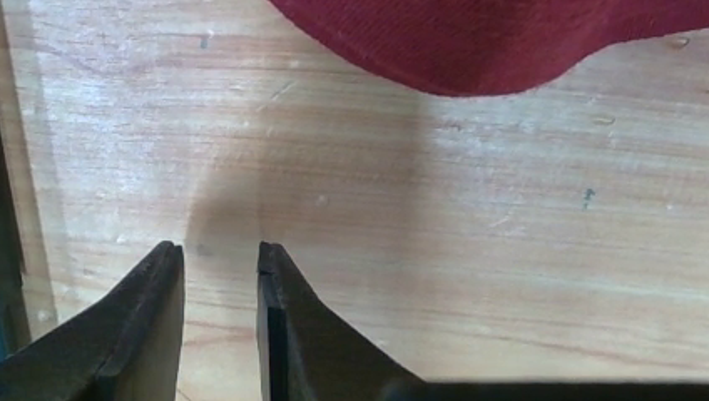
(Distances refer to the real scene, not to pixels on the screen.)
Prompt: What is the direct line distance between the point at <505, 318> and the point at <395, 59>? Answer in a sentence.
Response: The distance separating the point at <505, 318> and the point at <395, 59> is roughly 7.7 cm.

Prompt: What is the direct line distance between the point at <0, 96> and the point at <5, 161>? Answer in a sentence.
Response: The distance separating the point at <0, 96> and the point at <5, 161> is roughly 1.5 cm.

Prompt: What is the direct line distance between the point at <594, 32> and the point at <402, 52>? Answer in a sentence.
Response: The distance separating the point at <594, 32> and the point at <402, 52> is roughly 3.0 cm.

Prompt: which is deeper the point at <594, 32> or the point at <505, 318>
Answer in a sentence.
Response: From the camera's viewpoint, the farther of the point at <594, 32> and the point at <505, 318> is the point at <505, 318>.

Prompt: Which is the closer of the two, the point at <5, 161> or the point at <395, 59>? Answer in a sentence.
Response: Comparing the point at <5, 161> and the point at <395, 59>, the smaller distance from the camera belongs to the point at <395, 59>.

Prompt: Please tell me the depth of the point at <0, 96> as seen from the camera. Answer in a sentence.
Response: The image puts the point at <0, 96> at a depth of 14.0 cm.

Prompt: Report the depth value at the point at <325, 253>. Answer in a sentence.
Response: The distance between the camera and the point at <325, 253> comes out to 15.4 cm.

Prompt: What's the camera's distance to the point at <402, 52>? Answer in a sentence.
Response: The point at <402, 52> is at a depth of 10.1 cm.

